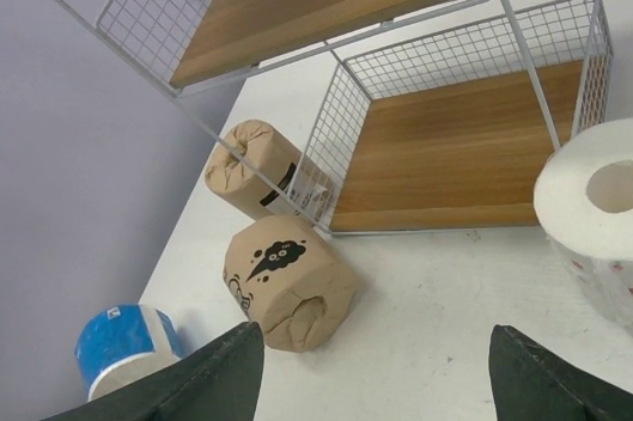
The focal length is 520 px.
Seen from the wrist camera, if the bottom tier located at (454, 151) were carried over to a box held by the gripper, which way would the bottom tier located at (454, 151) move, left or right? left
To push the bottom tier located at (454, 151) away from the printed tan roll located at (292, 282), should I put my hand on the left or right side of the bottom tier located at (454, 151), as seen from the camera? left
